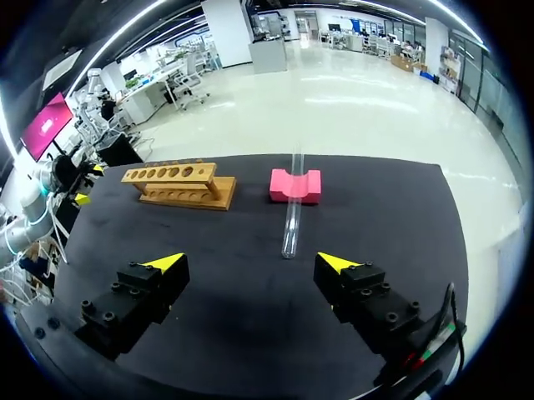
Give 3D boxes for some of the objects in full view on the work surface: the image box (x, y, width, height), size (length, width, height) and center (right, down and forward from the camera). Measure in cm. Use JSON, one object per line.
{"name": "pink block", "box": [270, 169, 51, 35], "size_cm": [7.8, 4.3, 3.7], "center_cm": [4.7, -1.8, 28.6]}

